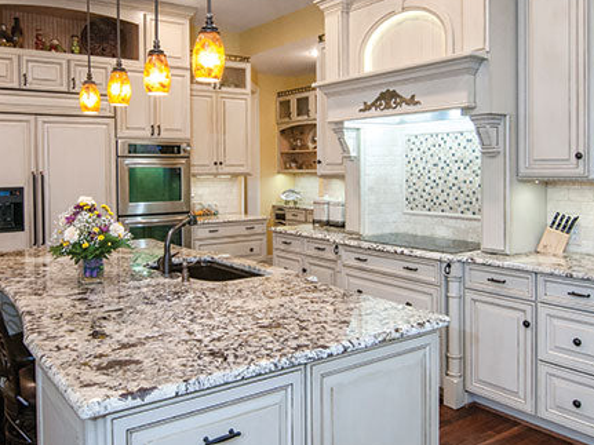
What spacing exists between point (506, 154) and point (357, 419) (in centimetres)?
222

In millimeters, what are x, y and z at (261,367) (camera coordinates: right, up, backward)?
(-102, -395, -1480)

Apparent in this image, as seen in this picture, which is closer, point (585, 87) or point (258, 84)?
point (585, 87)

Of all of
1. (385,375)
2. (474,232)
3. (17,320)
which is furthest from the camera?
(474,232)

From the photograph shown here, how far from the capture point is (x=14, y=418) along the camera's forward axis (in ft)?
6.67

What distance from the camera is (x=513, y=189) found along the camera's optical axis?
11.2 ft

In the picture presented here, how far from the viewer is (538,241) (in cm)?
359

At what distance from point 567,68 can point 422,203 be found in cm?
150

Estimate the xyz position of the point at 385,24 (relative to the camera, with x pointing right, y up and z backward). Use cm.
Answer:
(63, 144, -384)

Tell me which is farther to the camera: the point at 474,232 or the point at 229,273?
the point at 474,232

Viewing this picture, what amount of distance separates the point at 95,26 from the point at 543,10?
3.91 metres

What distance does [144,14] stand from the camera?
16.3 feet

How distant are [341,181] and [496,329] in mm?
2590

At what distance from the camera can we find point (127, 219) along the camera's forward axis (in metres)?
4.91

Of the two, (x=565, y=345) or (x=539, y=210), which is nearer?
(x=565, y=345)

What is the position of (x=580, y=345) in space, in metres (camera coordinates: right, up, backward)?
(1.45, -0.63, -2.94)

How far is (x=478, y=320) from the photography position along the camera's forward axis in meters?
3.36

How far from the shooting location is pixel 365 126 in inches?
169

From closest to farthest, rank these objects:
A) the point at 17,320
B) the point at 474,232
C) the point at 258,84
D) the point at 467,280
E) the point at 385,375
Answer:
1. the point at 385,375
2. the point at 17,320
3. the point at 467,280
4. the point at 474,232
5. the point at 258,84

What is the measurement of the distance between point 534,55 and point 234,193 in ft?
12.7

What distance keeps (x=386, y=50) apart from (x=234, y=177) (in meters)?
2.96

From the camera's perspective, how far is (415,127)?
14.1 ft

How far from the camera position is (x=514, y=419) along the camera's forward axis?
3.33 m
